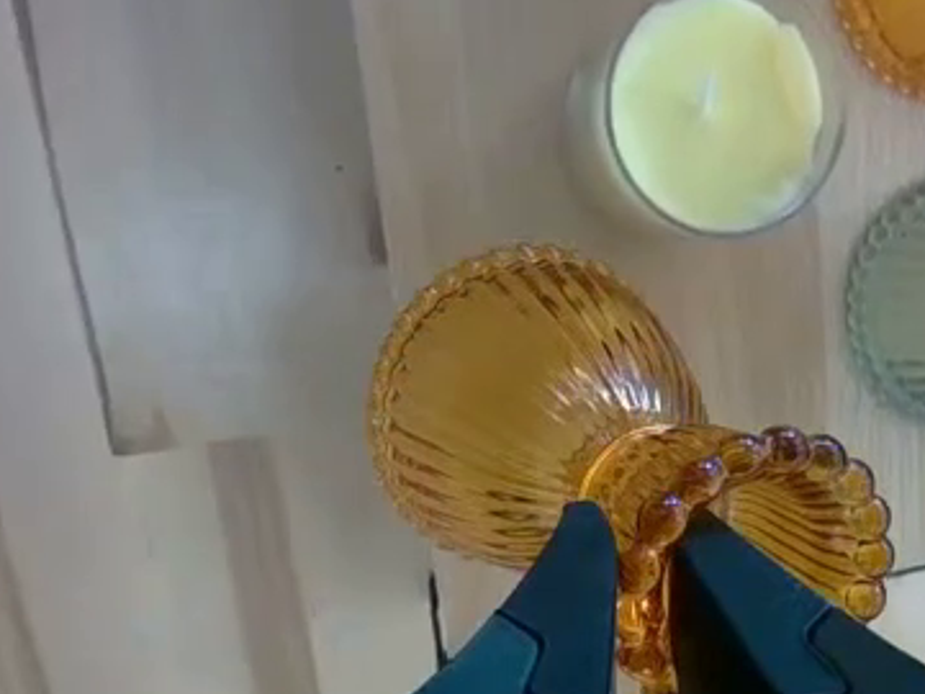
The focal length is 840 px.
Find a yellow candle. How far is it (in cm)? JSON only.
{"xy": [713, 80], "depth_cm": 17.9}
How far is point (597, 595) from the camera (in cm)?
7.9
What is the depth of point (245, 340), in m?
0.244
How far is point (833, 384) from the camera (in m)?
0.235
